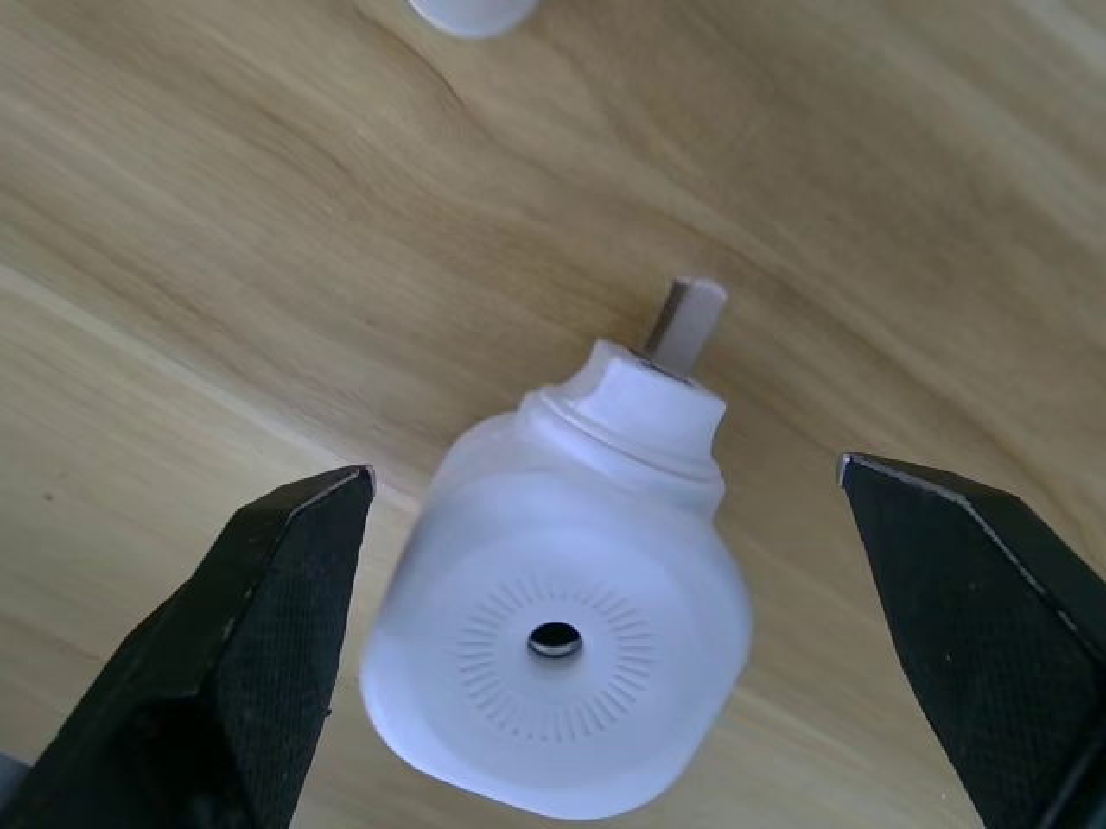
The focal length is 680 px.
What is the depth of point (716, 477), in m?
0.097
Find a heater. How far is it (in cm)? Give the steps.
Position in the image: (564, 648)
Endpoints: (440, 473), (749, 604)
Size in the image = √((749 − 440)² + (604 − 473)²) = 336 px
Physical size ≈ 4.8 cm
Distance from the camera = focal length × physical size / size in the image = 680 × 4.8 / 336 = 9.7 cm
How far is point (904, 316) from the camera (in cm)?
12.9
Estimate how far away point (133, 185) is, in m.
0.120
